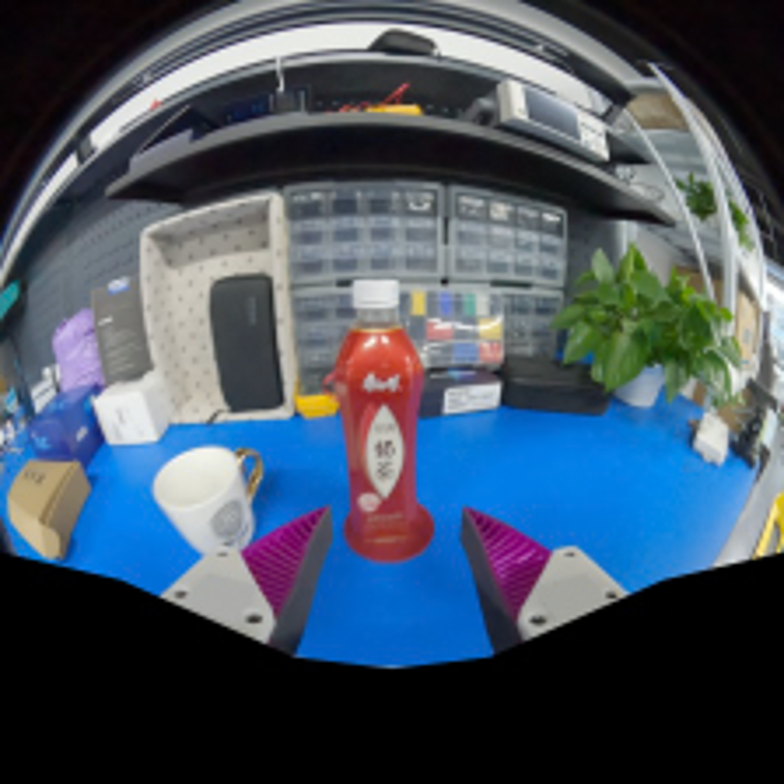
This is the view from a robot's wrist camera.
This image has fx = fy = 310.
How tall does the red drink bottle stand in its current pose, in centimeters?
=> around 21.8 cm
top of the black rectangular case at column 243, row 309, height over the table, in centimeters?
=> around 21.8 cm
